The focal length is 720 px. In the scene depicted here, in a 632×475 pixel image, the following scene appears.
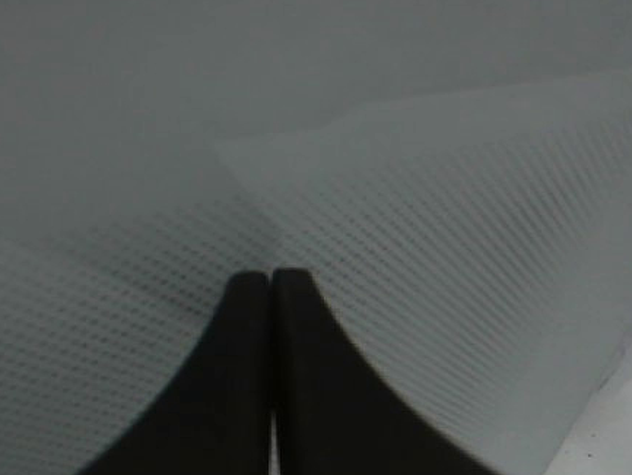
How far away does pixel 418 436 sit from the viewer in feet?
0.248

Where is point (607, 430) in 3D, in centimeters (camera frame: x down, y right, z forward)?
(8.0, 12.2, 32.4)

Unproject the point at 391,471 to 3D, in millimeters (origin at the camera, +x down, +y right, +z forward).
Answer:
(21, 7, 69)

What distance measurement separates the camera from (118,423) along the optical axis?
13.1 centimetres

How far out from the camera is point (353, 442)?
74 millimetres

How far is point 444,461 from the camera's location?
0.071 metres

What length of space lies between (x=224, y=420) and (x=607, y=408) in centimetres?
29.3

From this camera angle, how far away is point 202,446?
73 mm

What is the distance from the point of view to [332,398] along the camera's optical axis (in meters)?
0.083

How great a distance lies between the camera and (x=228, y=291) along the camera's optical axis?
0.361 ft

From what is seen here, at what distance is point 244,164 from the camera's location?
113 millimetres

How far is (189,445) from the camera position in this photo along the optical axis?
73 millimetres

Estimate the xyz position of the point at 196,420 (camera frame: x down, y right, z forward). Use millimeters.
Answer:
(19, -13, 78)
